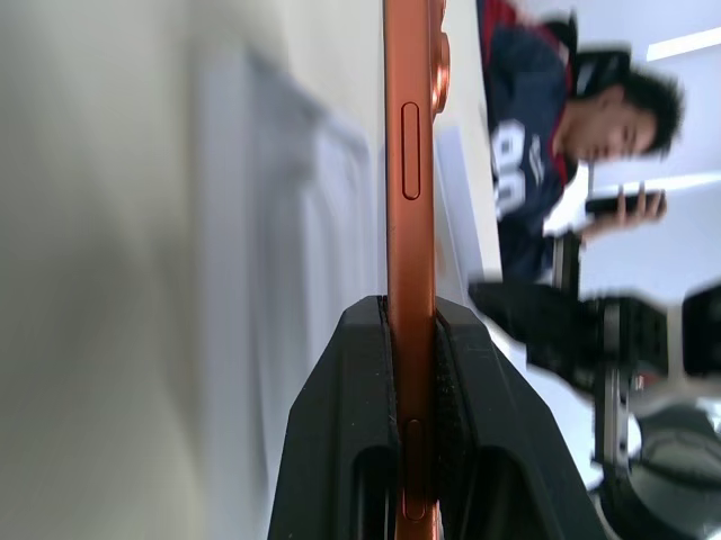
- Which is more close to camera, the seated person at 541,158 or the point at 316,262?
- the point at 316,262
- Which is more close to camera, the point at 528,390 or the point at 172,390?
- the point at 528,390
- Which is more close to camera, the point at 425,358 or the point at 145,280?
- the point at 425,358
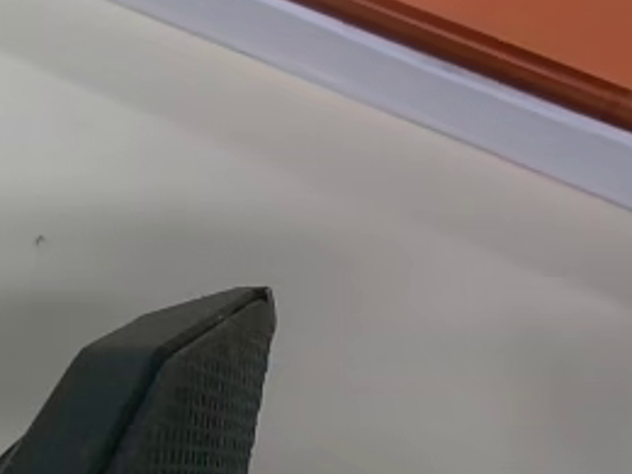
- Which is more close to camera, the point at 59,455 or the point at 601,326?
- the point at 59,455
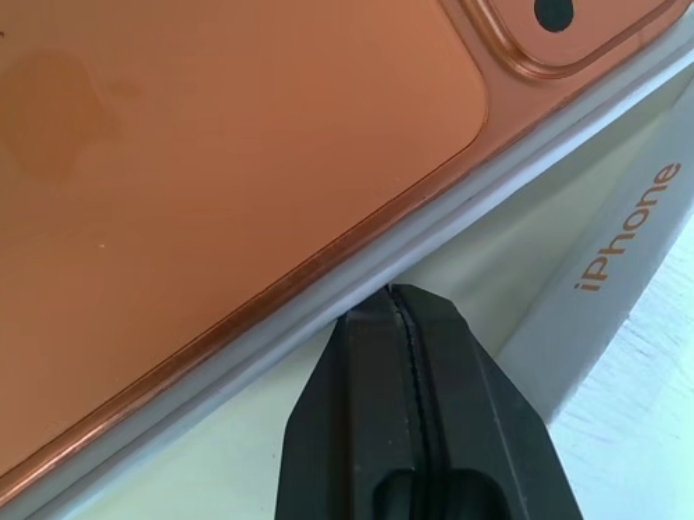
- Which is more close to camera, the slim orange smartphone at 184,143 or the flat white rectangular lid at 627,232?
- the slim orange smartphone
